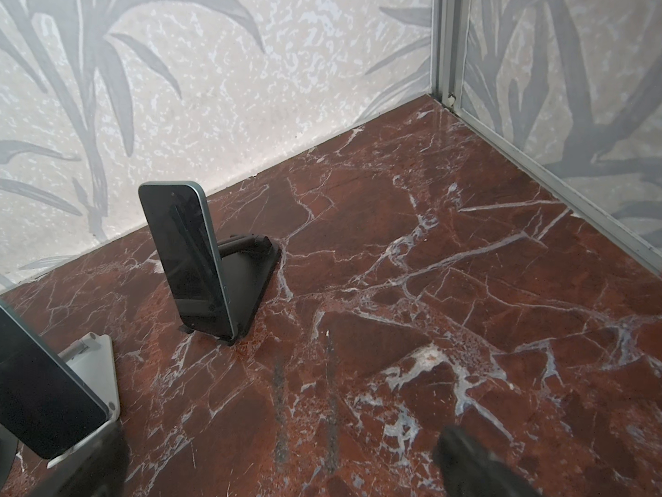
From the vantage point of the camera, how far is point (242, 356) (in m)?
0.299

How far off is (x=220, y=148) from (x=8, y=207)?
0.342m

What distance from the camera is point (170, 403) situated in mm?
283

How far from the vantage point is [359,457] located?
0.772 feet

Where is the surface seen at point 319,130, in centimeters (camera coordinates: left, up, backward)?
(2.2, 17.7, -51.4)

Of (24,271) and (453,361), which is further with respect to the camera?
(24,271)

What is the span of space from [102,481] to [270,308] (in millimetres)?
257

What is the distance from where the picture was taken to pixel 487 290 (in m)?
0.296

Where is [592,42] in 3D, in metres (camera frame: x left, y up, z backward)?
(-0.225, 0.170, -0.327)

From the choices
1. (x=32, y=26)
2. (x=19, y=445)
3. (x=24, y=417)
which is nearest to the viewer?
(x=24, y=417)

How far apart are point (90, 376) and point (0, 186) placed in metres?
0.321

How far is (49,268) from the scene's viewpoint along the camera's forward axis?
1.504 ft

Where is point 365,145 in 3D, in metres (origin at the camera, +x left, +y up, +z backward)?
(-0.043, 0.133, -0.451)

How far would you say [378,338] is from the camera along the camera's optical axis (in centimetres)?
28.7

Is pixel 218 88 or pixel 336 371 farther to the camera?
pixel 218 88

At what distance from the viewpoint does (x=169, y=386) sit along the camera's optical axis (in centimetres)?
29.4

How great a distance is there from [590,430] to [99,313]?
0.498 meters

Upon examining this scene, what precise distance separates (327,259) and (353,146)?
18.3 centimetres

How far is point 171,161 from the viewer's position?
1.501ft

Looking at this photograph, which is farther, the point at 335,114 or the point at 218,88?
the point at 335,114

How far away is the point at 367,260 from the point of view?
0.338 metres

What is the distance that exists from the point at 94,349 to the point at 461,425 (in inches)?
15.06

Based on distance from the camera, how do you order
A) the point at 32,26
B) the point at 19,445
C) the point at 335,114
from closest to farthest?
1. the point at 19,445
2. the point at 32,26
3. the point at 335,114
